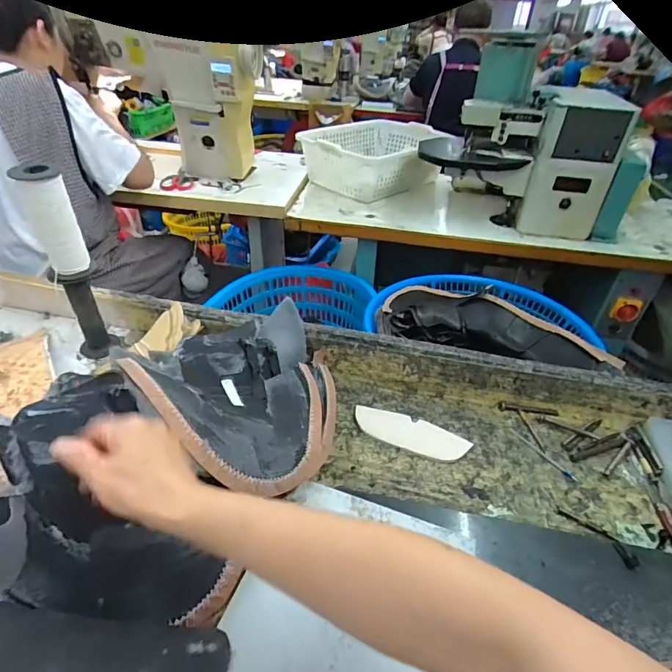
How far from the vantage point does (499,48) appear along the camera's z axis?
3.808 ft

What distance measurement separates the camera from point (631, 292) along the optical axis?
3.927 feet

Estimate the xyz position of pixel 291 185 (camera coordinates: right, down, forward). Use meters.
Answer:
(-0.143, -0.483, 1.390)

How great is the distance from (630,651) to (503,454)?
0.380 meters

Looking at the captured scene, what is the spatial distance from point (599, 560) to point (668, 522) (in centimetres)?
12.7

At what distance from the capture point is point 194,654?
27.4 cm

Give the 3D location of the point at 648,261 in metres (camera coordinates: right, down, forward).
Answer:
(0.790, -0.188, 1.089)

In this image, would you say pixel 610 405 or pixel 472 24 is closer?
pixel 610 405

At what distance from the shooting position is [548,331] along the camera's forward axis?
0.811 metres

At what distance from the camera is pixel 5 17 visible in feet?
2.999

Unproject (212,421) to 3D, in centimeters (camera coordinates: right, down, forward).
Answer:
(-12.6, 8.7, 44.1)

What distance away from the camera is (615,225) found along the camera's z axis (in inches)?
45.30

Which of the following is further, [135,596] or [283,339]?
[283,339]

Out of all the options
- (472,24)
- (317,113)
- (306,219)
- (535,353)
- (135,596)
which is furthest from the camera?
(317,113)

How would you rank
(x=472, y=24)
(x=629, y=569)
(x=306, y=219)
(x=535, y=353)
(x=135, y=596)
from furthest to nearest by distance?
(x=472, y=24), (x=306, y=219), (x=535, y=353), (x=629, y=569), (x=135, y=596)

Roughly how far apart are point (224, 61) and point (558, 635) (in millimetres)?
1308

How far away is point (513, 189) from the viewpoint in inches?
47.89

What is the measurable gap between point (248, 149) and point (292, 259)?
1.878 feet

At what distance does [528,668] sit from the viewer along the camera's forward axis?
0.208 m

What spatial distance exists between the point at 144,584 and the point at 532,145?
51.49 inches

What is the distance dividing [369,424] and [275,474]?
20.6 centimetres

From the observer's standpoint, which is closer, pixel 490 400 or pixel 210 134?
pixel 490 400

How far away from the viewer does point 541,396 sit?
63.5cm
